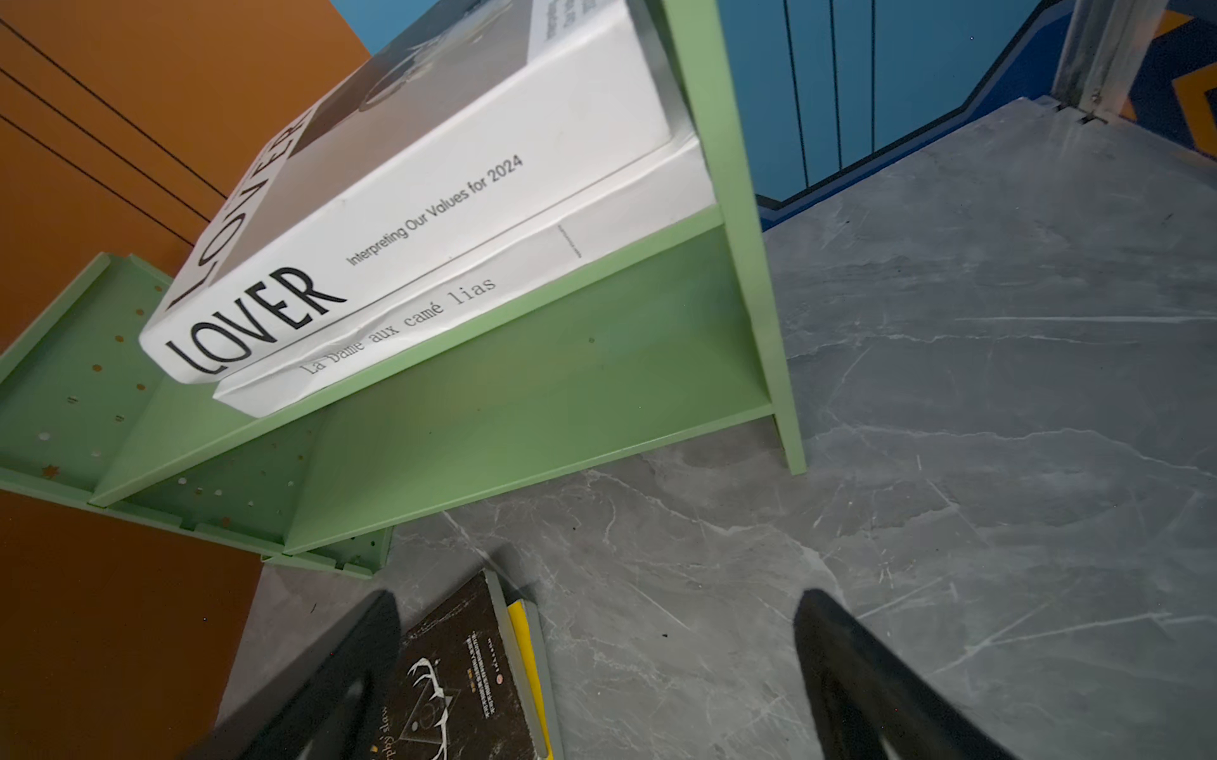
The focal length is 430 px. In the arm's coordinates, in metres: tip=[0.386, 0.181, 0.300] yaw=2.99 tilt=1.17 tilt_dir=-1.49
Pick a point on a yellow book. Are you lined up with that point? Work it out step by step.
Yellow book: at (526, 624)
Going straight down, the gripper lands at: (787, 678)
Gap right in the picture: about -0.209 m
Gap up in the picture: about 0.044 m
Picture right, in the arm's axes = (cos(yaw), sin(yaw)) = (cos(2.99), sin(2.99)) = (-0.989, 0.151)
Picture up, in the arm's axes = (-sin(yaw), cos(yaw)) = (-0.151, -0.989)
Move = gap right * picture right + gap up * picture up = -0.209 * (-0.989, 0.151) + 0.044 * (-0.151, -0.989) = (0.200, -0.075) m
Goal = tip + move = (0.386, 0.181) + (0.200, -0.075) = (0.586, 0.106) m
Length of the move = sqrt(0.200^2 + (-0.075)^2) = 0.214 m
Lined up (within 0.02 m)? 0.214 >= 0.02, so no
